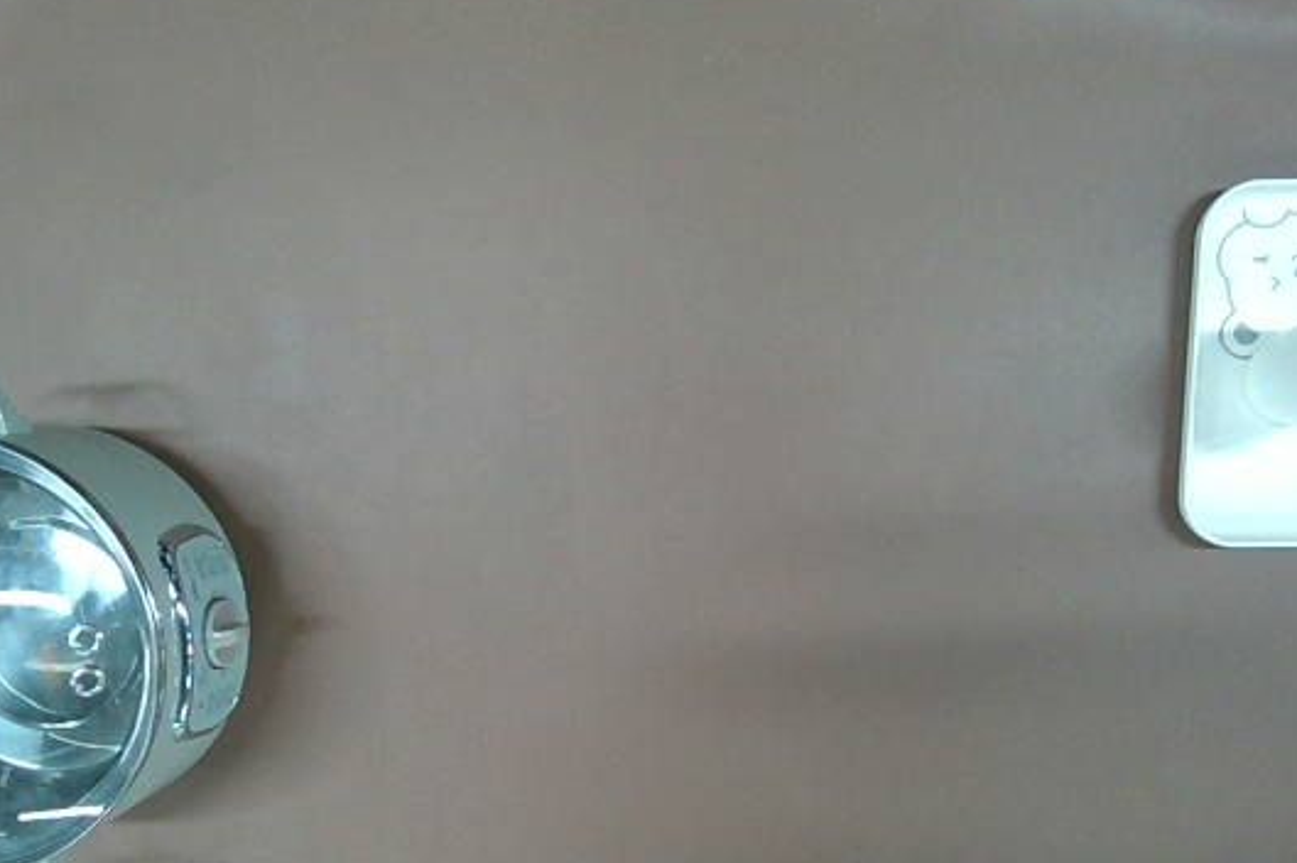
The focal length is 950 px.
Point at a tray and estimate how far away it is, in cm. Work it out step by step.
Pixel: (1254, 491)
Opposite edges: (1263, 180), (1263, 547)
Span in pixels = 547 - 180 = 367 px
Actual span ≈ 22.3 cm
Depth = focal length · actual span / span in pixels = 950 · 22.3 / 367 = 57.7 cm
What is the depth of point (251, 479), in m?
0.62
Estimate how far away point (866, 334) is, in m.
0.59
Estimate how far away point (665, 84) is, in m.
0.58
